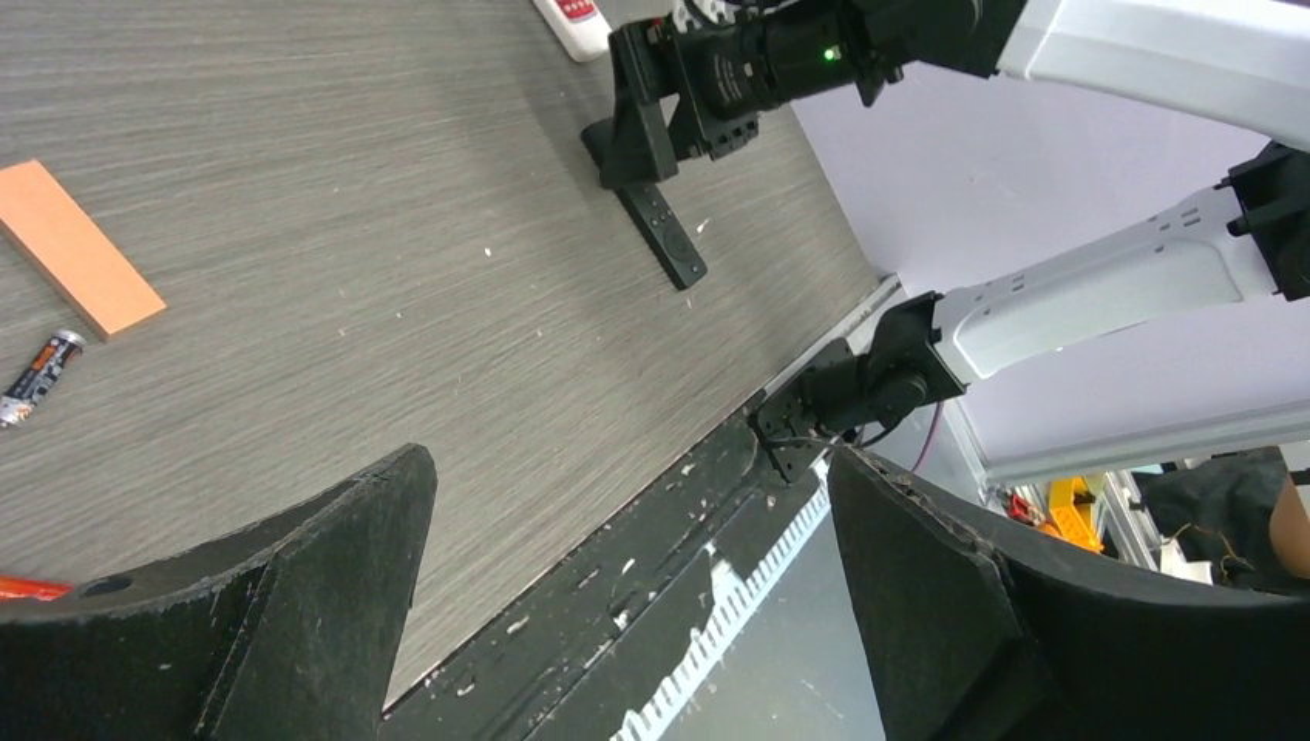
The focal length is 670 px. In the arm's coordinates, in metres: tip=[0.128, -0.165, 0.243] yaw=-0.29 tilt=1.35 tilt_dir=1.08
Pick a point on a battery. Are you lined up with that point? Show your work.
Battery: at (34, 385)
Going straight down, the gripper lands at: (310, 558)
Offset right in the image ≈ -0.114 m
Offset up in the image ≈ 0.055 m
Image right, in the arm's axes = (cos(yaw), sin(yaw)) = (cos(-0.29), sin(-0.29)) = (0.958, -0.286)
Image up, in the arm's axes = (-sin(yaw), cos(yaw)) = (0.286, 0.958)
Move = offset right × image right + offset up × image up = -0.114 × (0.958, -0.286) + 0.055 × (0.286, 0.958) = (-0.093, 0.085) m
Target = tip + move = (0.128, -0.165) + (-0.093, 0.085) = (0.035, -0.080) m
Length of the move = √((-0.093)² + 0.085²) = 0.126 m
Lined up (within 0.02 m)? 0.126 ≥ 0.02, so no
